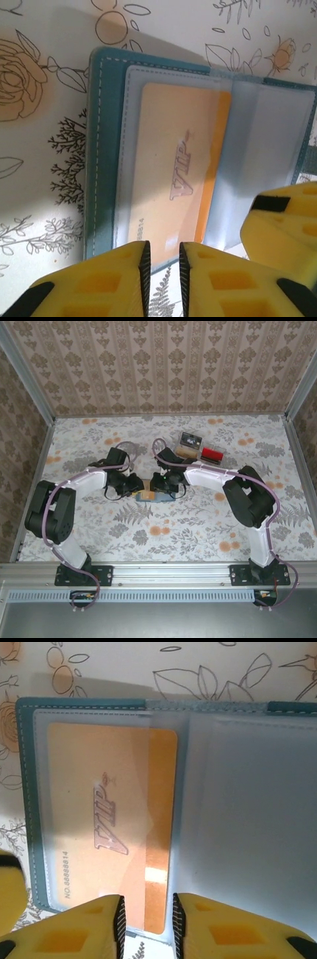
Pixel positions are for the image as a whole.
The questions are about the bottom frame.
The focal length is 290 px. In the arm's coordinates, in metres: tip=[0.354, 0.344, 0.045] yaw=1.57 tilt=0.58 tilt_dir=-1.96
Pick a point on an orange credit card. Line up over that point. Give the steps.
Orange credit card: pixel (107, 834)
Where the gripper would land: (173, 881)
Offset right in the picture: about -0.029 m
Offset up in the picture: about 0.014 m
Picture right, in the arm's axes = (cos(yaw), sin(yaw)) = (cos(1.57), sin(1.57)) = (0.001, 1.000)
Picture up, in the arm's axes = (-sin(yaw), cos(yaw)) = (-1.000, 0.001)
Move = offset right * picture right + offset up * picture up = -0.029 * (0.001, 1.000) + 0.014 * (-1.000, 0.001) = (-0.014, -0.029) m
New position = tip + move = (0.354, 0.344) + (-0.014, -0.029) = (0.340, 0.315) m
Length of the move = sqrt((-0.014)^2 + (-0.029)^2) = 0.032 m
Lined up before moving (within 0.02 m)? 0.032 >= 0.02, so no
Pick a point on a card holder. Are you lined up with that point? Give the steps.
Card holder: pixel (28, 798)
Where the gripper would land: (173, 881)
Offset right in the picture: about -0.068 m
Offset up in the picture: about 0.027 m
Picture right, in the arm's axes = (cos(yaw), sin(yaw)) = (cos(1.57), sin(1.57)) = (0.001, 1.000)
Picture up, in the arm's axes = (-sin(yaw), cos(yaw)) = (-1.000, 0.001)
Move = offset right * picture right + offset up * picture up = -0.068 * (0.001, 1.000) + 0.027 * (-1.000, 0.001) = (-0.027, -0.068) m
New position = tip + move = (0.354, 0.344) + (-0.027, -0.068) = (0.327, 0.276) m
Length of the move = sqrt((-0.027)^2 + (-0.068)^2) = 0.073 m
Lined up (within 0.02 m)? 0.073 >= 0.02, so no
